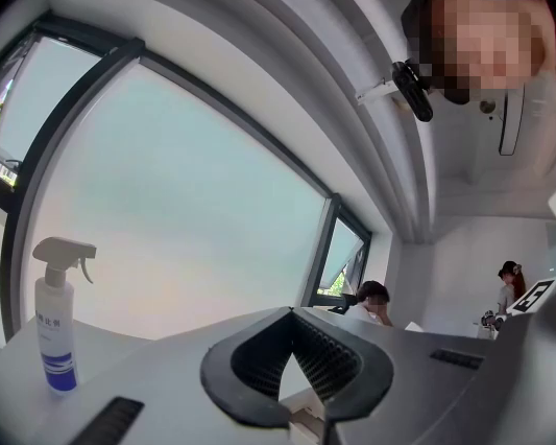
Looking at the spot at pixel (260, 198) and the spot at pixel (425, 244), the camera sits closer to the spot at pixel (260, 198).
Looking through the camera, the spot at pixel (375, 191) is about 118.9 cm away.
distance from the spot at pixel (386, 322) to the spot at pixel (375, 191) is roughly 108.1 cm
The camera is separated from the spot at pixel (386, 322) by 91.7 cm.
